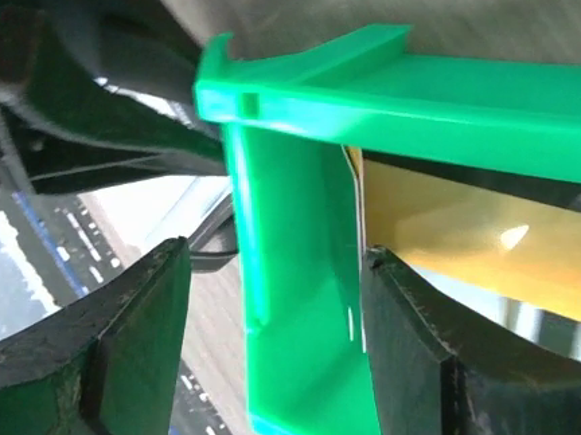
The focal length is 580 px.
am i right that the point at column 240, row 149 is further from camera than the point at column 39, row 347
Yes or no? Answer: Yes
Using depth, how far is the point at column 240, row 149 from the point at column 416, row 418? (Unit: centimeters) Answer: 10.5cm
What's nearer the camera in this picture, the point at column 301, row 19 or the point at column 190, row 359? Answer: The point at column 301, row 19
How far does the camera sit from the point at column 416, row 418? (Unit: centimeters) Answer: 8.8cm
